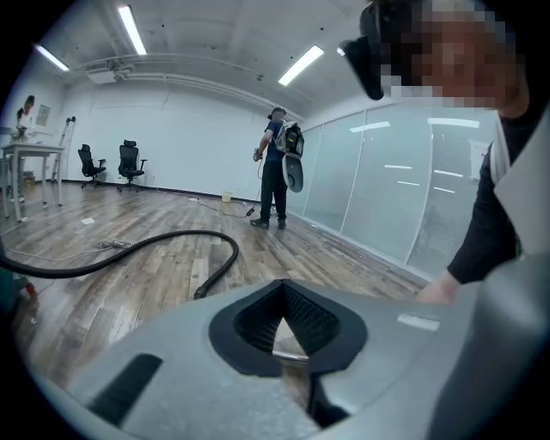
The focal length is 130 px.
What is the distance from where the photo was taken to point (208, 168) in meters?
2.961

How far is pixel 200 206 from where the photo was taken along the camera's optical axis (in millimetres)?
2027

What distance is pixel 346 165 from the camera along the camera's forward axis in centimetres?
211.4

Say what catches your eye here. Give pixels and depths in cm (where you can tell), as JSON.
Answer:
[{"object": "person", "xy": [277, 168], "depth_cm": 165.1}, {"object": "table", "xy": [27, 155]}]

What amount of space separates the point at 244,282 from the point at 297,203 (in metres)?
2.854

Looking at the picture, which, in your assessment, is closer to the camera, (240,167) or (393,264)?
(393,264)

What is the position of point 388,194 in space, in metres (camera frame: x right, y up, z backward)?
(1.513, 0.346, -1.481)

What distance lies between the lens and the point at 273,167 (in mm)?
1643

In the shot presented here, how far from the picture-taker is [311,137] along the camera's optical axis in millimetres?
3007

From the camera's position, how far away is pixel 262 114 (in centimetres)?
312.2

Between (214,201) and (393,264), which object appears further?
(214,201)

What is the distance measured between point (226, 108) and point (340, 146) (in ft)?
9.847

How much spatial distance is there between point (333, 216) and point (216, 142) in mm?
3278

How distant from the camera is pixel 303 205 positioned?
312.5cm

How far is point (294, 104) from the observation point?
3.169m

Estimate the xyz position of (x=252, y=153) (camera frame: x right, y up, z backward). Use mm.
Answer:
(-762, 1839, -3345)

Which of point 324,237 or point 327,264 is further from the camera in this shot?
point 324,237

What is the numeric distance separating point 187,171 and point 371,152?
3898 millimetres
